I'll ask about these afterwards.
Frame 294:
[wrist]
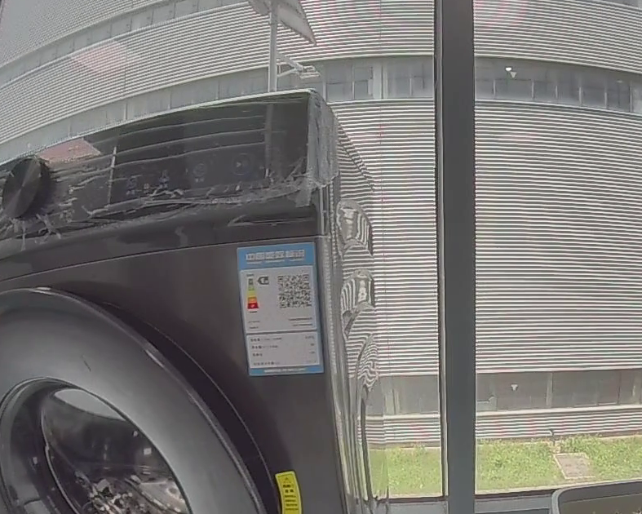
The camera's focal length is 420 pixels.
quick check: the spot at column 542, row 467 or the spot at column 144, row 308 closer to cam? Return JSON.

{"answer": "spot at column 144, row 308"}

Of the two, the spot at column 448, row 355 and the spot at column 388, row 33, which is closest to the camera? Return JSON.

{"answer": "spot at column 448, row 355"}

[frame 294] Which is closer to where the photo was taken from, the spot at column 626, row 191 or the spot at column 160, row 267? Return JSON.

{"answer": "spot at column 160, row 267"}

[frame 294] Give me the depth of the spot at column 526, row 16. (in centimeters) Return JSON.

{"answer_cm": 92.6}

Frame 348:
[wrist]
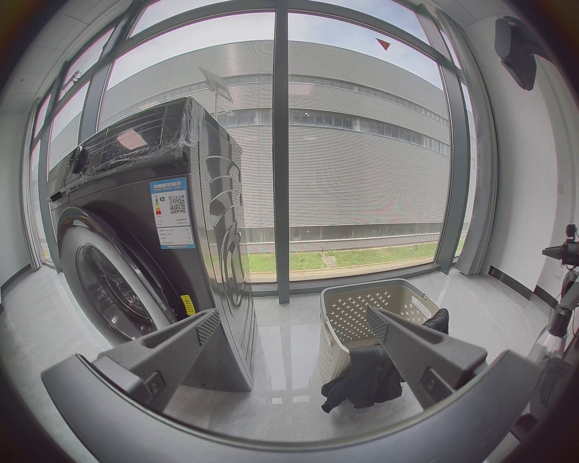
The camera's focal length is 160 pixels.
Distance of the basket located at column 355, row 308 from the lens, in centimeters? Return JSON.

{"answer_cm": 53.8}

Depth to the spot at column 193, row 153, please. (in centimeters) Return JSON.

{"answer_cm": 19.3}

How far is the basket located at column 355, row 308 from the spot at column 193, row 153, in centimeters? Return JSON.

{"answer_cm": 66.8}

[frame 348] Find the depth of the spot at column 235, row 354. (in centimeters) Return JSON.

{"answer_cm": 32.4}

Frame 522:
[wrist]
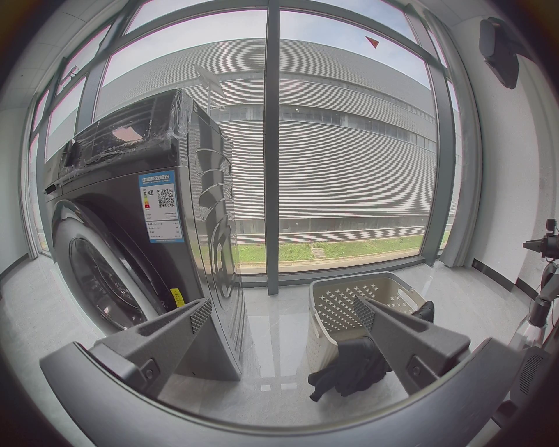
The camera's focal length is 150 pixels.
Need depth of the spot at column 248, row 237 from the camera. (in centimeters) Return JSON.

{"answer_cm": 91.1}

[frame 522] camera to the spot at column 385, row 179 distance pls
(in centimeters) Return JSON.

{"answer_cm": 89.7}

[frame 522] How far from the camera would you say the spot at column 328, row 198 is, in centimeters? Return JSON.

{"answer_cm": 90.4}

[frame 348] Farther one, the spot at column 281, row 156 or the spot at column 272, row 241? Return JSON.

{"answer": "spot at column 272, row 241"}

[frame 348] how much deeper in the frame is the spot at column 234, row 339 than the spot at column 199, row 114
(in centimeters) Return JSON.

{"answer_cm": 14.8}

